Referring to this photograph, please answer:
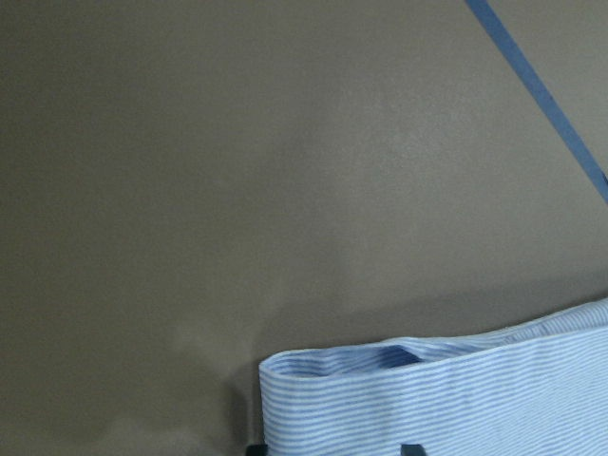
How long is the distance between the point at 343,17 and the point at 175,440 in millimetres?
165

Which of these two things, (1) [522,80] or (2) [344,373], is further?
(1) [522,80]

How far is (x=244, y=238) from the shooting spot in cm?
15.8

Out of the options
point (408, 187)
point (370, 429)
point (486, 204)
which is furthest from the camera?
point (486, 204)

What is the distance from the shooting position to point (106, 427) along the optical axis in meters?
0.141

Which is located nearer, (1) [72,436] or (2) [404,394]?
(1) [72,436]

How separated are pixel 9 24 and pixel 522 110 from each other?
208 mm

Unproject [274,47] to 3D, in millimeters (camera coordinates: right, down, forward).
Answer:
(-11, -66, 159)

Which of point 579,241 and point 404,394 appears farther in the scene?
point 579,241

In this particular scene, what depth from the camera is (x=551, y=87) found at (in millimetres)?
219

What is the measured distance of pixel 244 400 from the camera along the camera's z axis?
0.526 ft

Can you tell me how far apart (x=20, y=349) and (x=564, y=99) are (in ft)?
0.840

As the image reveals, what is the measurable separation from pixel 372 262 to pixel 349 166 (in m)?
0.040

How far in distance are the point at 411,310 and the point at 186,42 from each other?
13.7 centimetres

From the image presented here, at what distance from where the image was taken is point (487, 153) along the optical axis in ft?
0.674

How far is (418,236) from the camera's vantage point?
0.191 meters

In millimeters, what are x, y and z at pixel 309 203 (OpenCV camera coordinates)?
(2, -10, 168)

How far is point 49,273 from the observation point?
0.132 meters

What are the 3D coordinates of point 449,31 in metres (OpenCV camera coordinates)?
(0.063, -0.086, 0.192)

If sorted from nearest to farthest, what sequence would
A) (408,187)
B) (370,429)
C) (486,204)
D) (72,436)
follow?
(72,436) → (370,429) → (408,187) → (486,204)

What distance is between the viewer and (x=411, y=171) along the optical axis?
18.8 centimetres

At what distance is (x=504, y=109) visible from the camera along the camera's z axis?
208 mm

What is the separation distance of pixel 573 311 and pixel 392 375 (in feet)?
0.376
